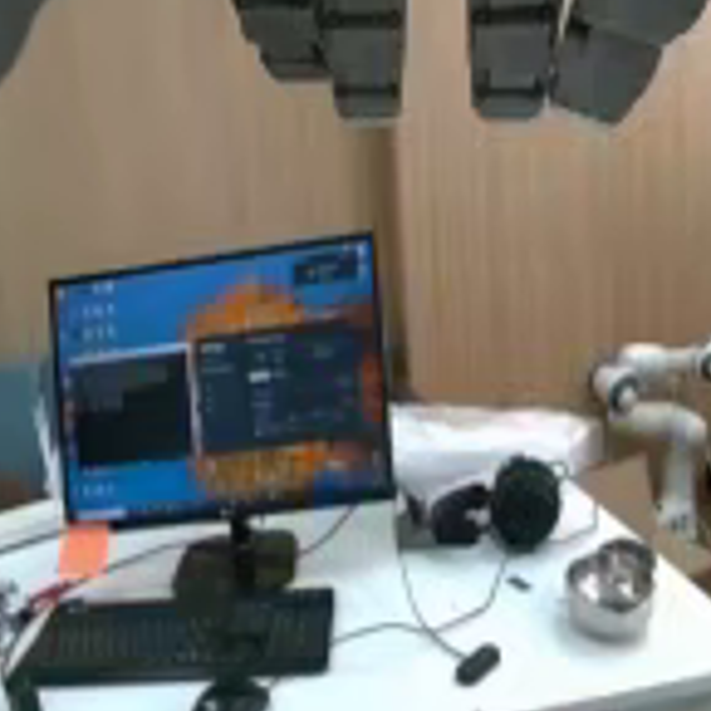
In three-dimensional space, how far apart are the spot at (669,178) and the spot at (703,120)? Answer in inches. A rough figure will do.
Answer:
9
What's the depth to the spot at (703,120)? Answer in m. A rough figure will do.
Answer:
2.84
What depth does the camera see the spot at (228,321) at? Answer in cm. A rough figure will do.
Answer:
107
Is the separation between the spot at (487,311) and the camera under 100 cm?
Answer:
No.
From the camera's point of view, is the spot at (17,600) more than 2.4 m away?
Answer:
No.
